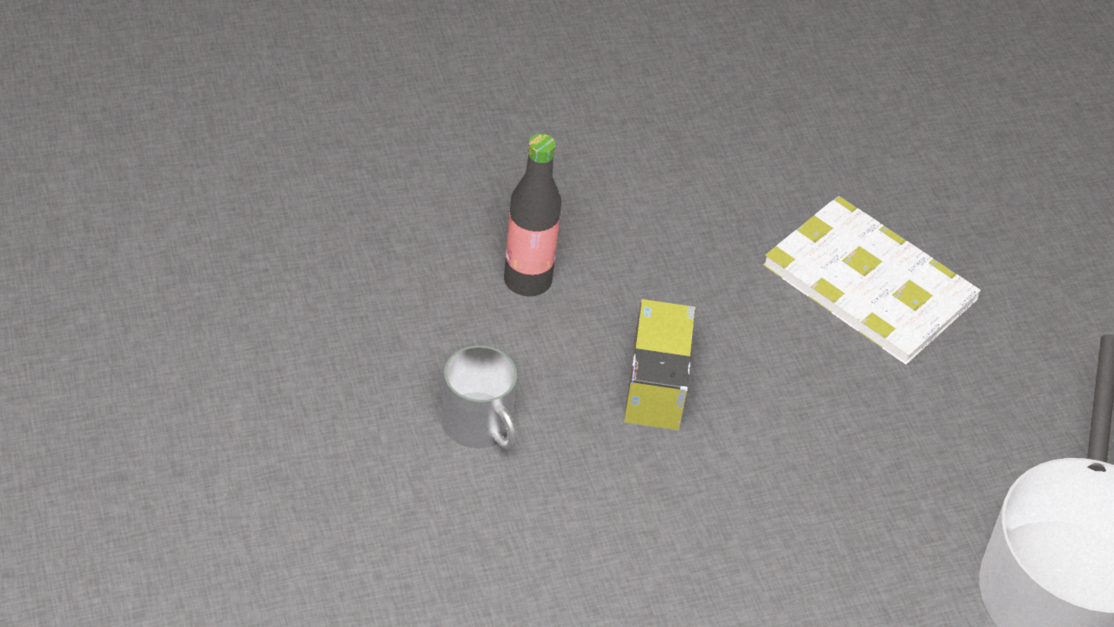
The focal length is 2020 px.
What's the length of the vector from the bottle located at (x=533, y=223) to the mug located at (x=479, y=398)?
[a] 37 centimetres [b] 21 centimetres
[b] 21 centimetres
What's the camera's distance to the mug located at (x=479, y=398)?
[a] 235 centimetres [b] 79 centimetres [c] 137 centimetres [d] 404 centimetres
[a] 235 centimetres
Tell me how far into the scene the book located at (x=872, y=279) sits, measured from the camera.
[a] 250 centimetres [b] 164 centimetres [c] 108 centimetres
[a] 250 centimetres
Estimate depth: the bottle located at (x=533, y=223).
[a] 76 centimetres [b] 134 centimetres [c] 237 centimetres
[c] 237 centimetres
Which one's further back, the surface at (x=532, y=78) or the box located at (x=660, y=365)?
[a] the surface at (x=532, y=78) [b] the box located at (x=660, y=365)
[a] the surface at (x=532, y=78)
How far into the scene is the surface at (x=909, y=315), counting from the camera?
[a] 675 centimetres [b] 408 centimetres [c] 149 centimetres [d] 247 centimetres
[d] 247 centimetres
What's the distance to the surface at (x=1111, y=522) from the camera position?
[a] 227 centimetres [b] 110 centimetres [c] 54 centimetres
[a] 227 centimetres
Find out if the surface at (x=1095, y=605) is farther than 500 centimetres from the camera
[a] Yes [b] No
[b] No
